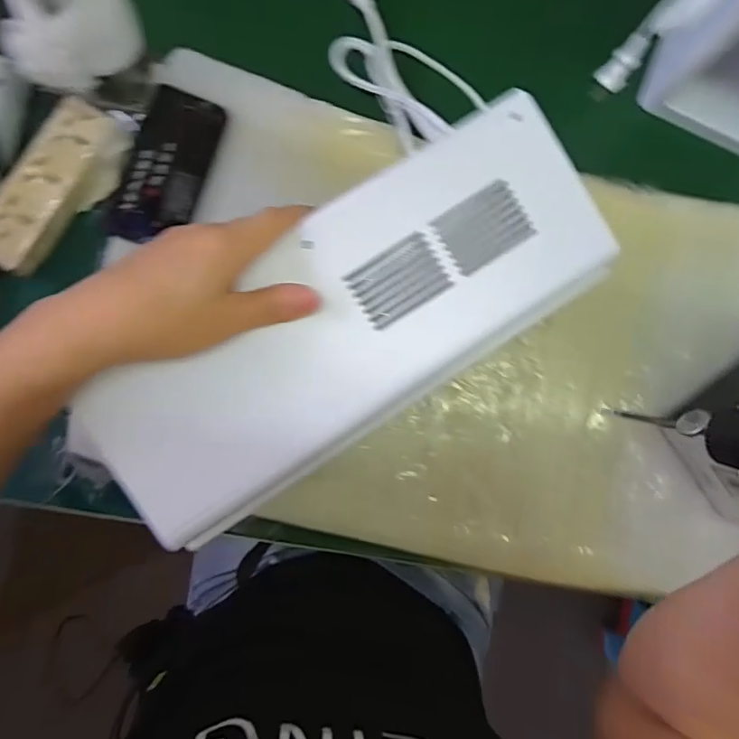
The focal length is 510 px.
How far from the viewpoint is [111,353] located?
26.6 centimetres

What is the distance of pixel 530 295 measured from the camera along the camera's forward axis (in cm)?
33.3

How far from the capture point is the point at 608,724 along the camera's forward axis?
385mm

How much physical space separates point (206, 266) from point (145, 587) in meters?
0.636

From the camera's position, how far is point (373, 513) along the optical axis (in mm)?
505

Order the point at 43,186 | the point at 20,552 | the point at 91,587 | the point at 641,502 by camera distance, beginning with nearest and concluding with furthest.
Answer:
the point at 43,186 < the point at 641,502 < the point at 20,552 < the point at 91,587

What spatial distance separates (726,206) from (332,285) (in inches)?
19.20

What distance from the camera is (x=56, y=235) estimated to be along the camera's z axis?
1.599 feet

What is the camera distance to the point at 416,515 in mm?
516

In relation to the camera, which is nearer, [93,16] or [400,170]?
[400,170]

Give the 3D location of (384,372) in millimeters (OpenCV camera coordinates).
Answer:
(10, 2, 329)

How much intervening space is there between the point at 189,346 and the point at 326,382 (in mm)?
85

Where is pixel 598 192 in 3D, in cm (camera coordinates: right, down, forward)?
(24.0, -18.5, 53.7)

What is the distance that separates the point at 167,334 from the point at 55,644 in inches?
23.87

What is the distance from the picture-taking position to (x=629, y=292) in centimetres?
55.6

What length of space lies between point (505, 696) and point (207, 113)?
2.202ft

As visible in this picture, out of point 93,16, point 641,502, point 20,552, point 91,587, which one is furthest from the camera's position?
point 91,587

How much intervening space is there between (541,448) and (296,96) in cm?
44.3

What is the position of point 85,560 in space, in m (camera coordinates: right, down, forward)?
(-0.383, 0.258, 0.691)

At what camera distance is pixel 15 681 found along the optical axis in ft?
2.038

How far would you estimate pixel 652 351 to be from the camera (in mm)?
560

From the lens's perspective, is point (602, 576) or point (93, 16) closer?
point (93, 16)

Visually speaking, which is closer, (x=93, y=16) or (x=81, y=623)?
(x=93, y=16)
